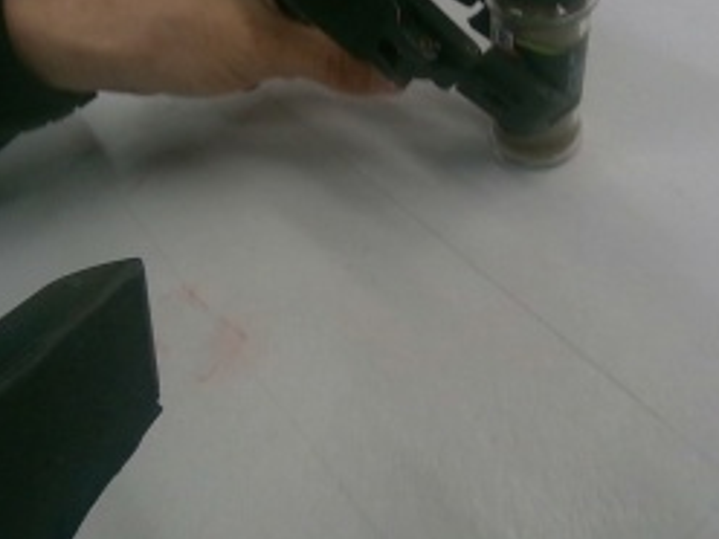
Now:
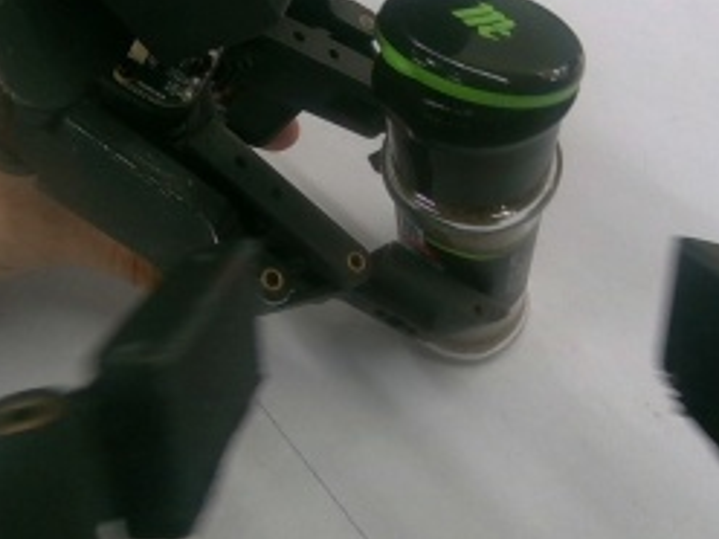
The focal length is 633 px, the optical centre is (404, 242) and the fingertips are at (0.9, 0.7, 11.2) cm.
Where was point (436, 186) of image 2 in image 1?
out of view
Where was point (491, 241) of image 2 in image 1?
[557, 36]
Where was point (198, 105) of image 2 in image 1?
out of view
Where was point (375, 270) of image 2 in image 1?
[483, 60]
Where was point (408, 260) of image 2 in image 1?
[502, 57]
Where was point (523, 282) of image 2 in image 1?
[579, 87]
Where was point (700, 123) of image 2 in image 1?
[711, 19]
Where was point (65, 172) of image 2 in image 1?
out of view
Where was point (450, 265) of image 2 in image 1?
[530, 62]
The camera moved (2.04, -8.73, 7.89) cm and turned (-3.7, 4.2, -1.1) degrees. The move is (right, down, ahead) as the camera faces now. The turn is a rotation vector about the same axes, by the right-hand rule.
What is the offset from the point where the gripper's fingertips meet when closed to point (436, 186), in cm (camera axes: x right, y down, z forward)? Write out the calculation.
Match in image 1: out of view, so can't triangulate
Estimated depth ≈ 13.3 cm
Right of the camera = (x − centre x) × depth / focal length = (436 − 404) × 13.3 / 633 = 0.7 cm
Down from the camera = (y − centre y) × depth / focal length = (186 − 242) × 13.3 / 633 = -1.2 cm
From the fingertips = (right, down, depth) − fingertips = (0.7, -1.2, 13.3) − (0.9, 0.7, 11.2) = (-0.2, -1.9, 2.1) cm
If I closed now, would that point be between the fingertips? no
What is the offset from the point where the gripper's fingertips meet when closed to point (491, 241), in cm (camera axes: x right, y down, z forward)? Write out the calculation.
Match in image 1: (557, 36)
Lens distortion: small
With the camera's turn undone = (557, 36) rotated by (3.7, -4.2, 1.1) degrees = (516, -4)
Shift in y = -4 − 241 = -245 px
Pixels from centre = -4 − 242 = -246 px
Depth = (focal length × move down − pixels from centre × move ahead) / shift = (633 × (-8.73) − (-246) × 7.89) / (-245) = (-5526.09 − (-1940.94)) / (-245) = -3585.15 / (-245) = 14.6 cm
Right of the camera = (x − centre x) × depth / focal length = (491 − 404) × 14.6 / 633 = 2.0 cm
Down from the camera = (y − centre y) × depth / focal length = (241 − 242) × 14.6 / 633 = 0.0 cm
From the fingertips = (right, down, depth) − fingertips = (2.0, 0.0, 14.6) − (0.9, 0.7, 11.2) = (1.1, -0.7, 3.4) cm
If I closed now, would that point be between the fingertips? no
